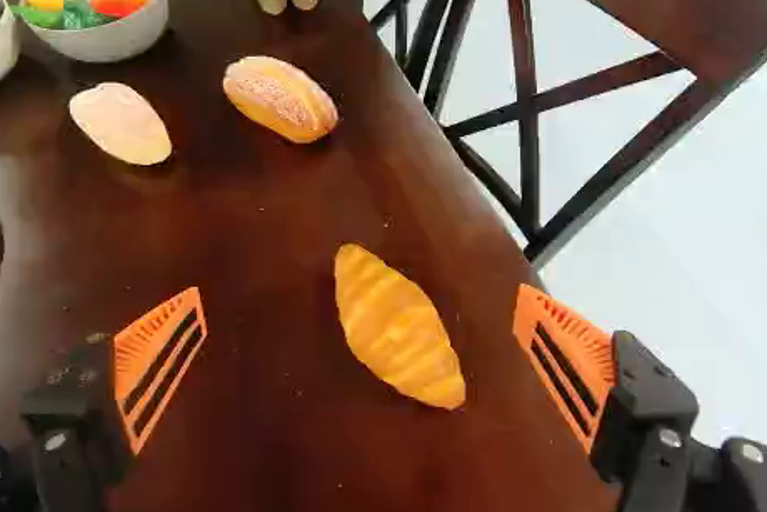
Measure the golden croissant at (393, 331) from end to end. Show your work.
Physical span ≈ 13.3 cm
Opposite edges: (350, 243), (430, 405)
Span in pixels = √((430 - 350)² + (405 - 243)²) = 181 px
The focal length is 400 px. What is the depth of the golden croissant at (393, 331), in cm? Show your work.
Depth = focal length × physical span / span in pixels = 400 × 13.3 / 181 = 29.4 cm
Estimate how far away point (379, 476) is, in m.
0.263
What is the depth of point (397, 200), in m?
0.389
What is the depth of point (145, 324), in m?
0.148
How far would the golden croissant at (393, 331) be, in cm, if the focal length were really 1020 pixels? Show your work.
Depth = focal length × physical span / span in pixels = 1020 × 13.3 / 181 = 75.0 cm
